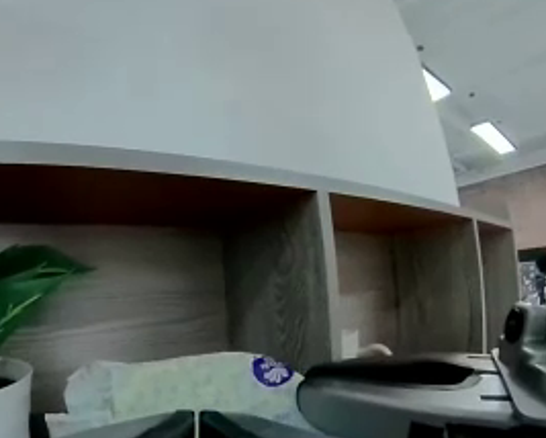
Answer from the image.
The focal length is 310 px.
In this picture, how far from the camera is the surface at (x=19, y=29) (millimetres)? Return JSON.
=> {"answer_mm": 234}
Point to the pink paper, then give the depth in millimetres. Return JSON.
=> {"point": null, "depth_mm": null}
